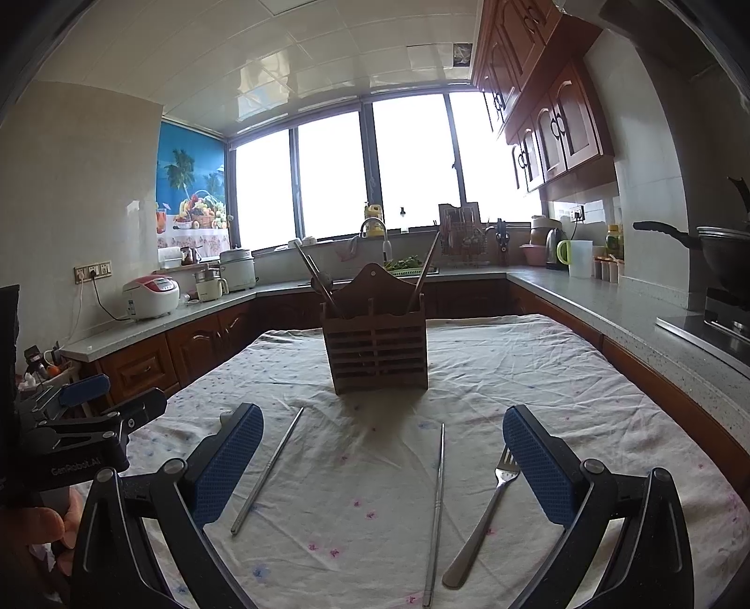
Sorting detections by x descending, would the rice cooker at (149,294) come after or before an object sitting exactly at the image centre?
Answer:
after
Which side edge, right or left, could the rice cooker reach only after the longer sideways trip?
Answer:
right
